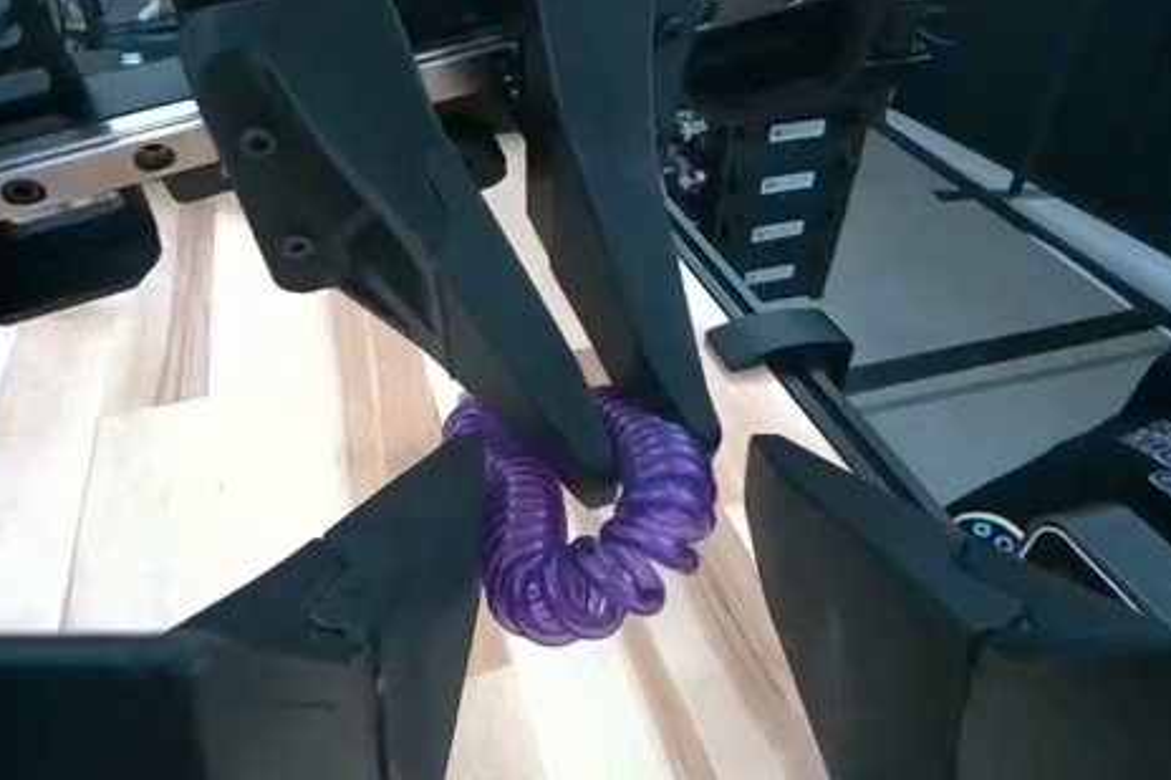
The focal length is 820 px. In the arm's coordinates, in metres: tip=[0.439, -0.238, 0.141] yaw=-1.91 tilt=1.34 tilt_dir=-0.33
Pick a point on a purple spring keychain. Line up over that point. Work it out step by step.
Purple spring keychain: at (579, 554)
Going straight down, the gripper lands at: (624, 476)
Offset right in the picture ~ -0.006 m
Offset up in the picture ~ -0.016 m
Picture right, in the arm's axes = (cos(yaw), sin(yaw)) = (cos(-1.91), sin(-1.91)) = (-0.333, -0.943)
Picture up, in the arm's axes = (-sin(yaw), cos(yaw)) = (0.943, -0.333)
Move = offset right * picture right + offset up * picture up = -0.006 * (-0.333, -0.943) + (-0.016) * (0.943, -0.333) = (-0.013, 0.011) m
Target = tip + move = (0.439, -0.238) + (-0.013, 0.011) = (0.426, -0.227) m
Distance to move = sqrt((-0.013)**2 + 0.011**2) = 0.017 m
Lined up before moving (within 0.02 m)? 0.017 < 0.02, so yes
